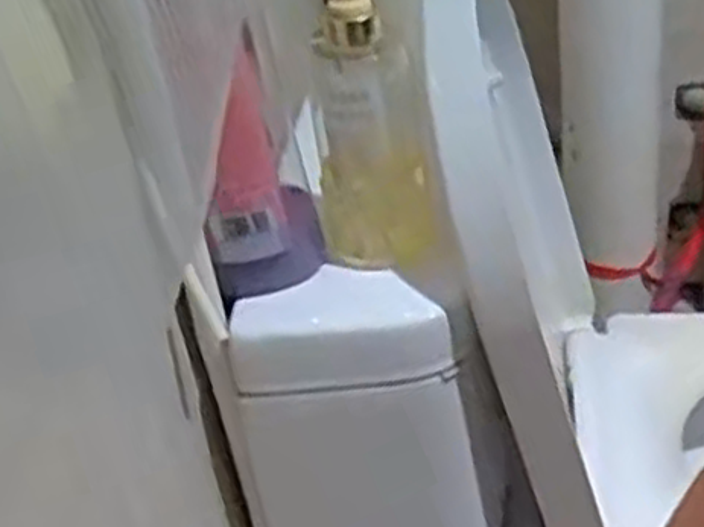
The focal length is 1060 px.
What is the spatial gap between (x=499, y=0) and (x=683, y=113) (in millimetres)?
498

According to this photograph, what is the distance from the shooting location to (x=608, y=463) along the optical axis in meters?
1.008

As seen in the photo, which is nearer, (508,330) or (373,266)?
(373,266)

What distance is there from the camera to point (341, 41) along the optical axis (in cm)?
62.3

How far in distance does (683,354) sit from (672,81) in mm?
336

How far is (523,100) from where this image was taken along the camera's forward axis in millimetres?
897

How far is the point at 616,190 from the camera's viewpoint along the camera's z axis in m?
1.224

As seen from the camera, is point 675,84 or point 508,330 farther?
point 675,84

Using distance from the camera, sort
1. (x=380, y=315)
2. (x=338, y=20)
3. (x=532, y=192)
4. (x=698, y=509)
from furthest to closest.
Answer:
(x=532, y=192), (x=380, y=315), (x=338, y=20), (x=698, y=509)

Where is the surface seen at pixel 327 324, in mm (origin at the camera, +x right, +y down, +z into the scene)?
(-15, 39, 677)

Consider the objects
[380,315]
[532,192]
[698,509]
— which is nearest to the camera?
[698,509]

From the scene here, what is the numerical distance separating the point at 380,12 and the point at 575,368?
1.597ft

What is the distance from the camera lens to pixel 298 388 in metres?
0.680

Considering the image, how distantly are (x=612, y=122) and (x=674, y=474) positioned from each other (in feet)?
1.298

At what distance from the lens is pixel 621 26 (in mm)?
1108

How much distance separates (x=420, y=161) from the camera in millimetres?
688

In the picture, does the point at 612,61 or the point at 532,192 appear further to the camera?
the point at 612,61

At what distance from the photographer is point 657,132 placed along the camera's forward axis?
121.5cm

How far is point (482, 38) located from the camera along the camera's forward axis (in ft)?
2.613

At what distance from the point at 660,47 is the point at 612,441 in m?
0.442

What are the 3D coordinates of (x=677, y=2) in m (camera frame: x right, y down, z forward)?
(0.348, -0.280, 1.111)

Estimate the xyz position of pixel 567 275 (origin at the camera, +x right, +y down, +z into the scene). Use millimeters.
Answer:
(214, 12, 1043)

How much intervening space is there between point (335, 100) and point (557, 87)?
22.75 inches
